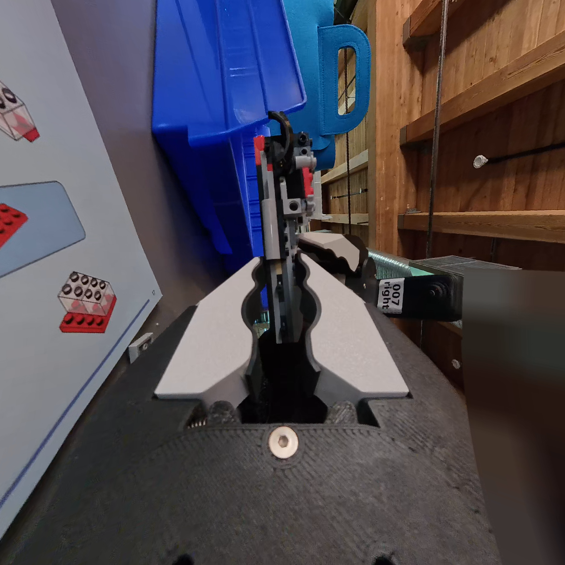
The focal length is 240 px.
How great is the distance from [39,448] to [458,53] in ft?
14.303

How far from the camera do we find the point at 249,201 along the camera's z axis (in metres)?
0.367

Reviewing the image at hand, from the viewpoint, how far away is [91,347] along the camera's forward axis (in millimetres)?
79

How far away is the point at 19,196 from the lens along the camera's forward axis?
6.1cm

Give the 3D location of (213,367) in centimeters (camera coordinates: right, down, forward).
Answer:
(-2.0, 2.5, 7.0)

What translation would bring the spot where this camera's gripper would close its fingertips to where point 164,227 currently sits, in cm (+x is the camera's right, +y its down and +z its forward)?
(-7.9, -2.1, 0.7)

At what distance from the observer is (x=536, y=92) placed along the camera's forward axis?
208.6 centimetres

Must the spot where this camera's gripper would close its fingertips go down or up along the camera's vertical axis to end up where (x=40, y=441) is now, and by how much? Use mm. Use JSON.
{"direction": "down", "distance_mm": 56}

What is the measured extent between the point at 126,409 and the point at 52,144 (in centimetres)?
8.3

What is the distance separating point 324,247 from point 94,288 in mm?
138

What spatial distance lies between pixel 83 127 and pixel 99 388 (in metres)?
0.096

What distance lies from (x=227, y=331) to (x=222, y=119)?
0.142 metres

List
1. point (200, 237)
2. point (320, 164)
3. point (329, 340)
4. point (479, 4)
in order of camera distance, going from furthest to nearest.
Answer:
point (479, 4) > point (320, 164) > point (200, 237) > point (329, 340)

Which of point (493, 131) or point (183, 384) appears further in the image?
point (493, 131)

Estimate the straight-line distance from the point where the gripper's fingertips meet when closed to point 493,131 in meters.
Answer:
3.584

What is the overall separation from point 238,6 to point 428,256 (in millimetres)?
3192

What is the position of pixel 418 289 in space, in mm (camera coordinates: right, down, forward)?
(138, 7, 240)

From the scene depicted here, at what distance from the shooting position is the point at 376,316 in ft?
0.292

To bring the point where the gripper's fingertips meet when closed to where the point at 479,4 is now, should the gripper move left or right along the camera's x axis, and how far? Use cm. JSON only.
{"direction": "right", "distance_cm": 204.4}

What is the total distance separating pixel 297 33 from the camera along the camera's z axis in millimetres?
453

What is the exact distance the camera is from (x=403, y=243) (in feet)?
13.185

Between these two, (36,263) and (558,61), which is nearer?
(36,263)

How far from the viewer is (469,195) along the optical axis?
2.847 meters

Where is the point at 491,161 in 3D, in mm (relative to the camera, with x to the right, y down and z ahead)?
(2193, -1271, 2482)

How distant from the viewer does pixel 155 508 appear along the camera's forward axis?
42mm

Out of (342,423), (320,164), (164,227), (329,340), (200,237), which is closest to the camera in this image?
(342,423)

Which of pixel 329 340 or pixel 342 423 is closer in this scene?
pixel 342 423
